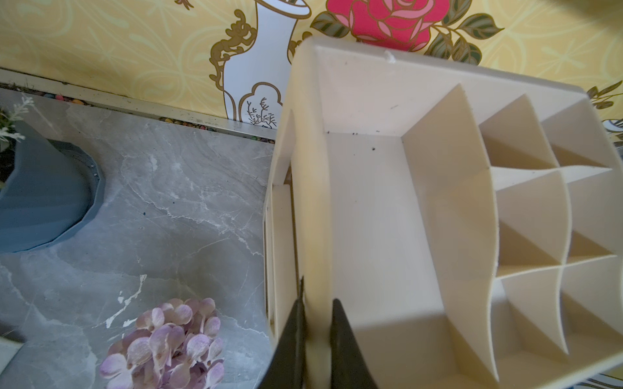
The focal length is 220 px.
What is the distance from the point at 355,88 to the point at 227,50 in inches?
8.28

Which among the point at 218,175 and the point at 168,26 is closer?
the point at 168,26

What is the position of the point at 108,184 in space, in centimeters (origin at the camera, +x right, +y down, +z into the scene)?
(-28.1, -1.4, 30.6)

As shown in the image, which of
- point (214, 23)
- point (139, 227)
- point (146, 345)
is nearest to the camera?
point (146, 345)

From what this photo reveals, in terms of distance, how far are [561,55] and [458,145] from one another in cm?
24.2

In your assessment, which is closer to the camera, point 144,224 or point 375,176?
point 375,176

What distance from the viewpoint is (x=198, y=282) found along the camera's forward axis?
30.1 centimetres

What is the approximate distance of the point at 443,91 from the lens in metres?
0.162

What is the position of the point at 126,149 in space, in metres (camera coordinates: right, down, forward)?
(-0.272, -0.062, 0.324)

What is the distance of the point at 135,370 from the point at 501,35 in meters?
0.470

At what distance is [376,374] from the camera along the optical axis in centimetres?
17.0

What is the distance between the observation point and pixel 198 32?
10.02 inches

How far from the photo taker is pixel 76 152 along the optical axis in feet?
0.962

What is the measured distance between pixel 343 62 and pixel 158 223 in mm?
314

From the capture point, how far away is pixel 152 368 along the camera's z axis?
0.188 m

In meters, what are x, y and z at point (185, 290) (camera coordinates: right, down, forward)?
(-0.166, 0.118, 0.295)

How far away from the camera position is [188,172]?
338 mm

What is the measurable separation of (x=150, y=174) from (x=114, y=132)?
8.2cm

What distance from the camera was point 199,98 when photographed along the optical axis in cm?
35.5

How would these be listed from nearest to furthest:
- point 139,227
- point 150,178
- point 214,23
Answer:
point 214,23
point 139,227
point 150,178

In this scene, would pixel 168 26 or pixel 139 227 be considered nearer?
pixel 168 26

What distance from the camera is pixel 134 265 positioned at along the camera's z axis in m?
0.288

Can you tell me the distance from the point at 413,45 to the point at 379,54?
0.169 m
